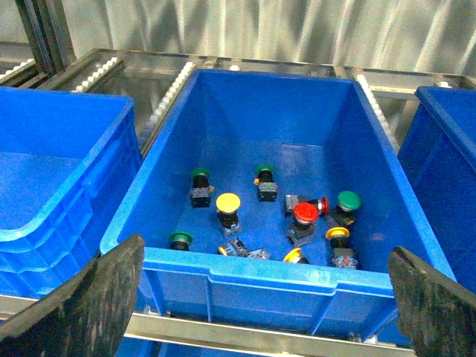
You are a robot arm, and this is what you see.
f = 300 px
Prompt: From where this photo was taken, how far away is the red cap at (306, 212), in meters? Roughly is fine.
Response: about 0.48 meters

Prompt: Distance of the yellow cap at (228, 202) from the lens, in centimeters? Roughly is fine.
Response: about 50 centimeters

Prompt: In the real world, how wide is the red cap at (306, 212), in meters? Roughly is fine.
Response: about 0.04 meters

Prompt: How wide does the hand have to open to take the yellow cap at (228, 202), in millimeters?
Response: about 41 millimeters

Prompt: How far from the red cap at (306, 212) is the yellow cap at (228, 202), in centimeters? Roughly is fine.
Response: about 13 centimeters

